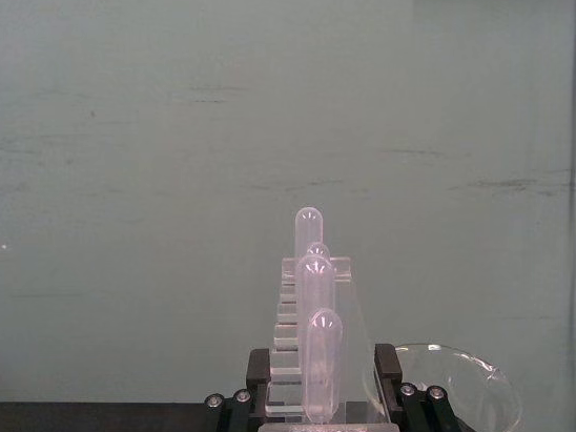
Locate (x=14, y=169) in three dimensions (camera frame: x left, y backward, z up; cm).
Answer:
(39.2, -60.6, 6.6)

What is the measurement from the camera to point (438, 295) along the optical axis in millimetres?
627

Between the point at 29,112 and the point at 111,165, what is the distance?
126 millimetres

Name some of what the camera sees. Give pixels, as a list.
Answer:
- tall acrylic rack (284,334)
- long glass tubes (310,283)
- wide glass vessel (465,399)

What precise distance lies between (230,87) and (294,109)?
3.49 inches

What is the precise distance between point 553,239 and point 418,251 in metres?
0.20

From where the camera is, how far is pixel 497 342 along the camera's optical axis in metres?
0.65

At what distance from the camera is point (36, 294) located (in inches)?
26.46

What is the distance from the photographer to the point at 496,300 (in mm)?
630

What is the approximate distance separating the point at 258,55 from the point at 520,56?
1.112ft

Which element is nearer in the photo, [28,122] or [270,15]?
[270,15]

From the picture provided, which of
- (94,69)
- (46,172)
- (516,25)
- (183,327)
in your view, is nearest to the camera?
(516,25)

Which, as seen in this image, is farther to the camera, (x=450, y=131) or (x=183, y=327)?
(x=183, y=327)

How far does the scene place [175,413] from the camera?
38.3 cm

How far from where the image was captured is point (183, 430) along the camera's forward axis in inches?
14.34

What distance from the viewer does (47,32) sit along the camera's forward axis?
1.781ft

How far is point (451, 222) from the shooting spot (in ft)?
1.93

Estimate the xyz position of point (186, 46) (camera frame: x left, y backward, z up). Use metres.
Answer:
(0.130, -0.537, 0.217)
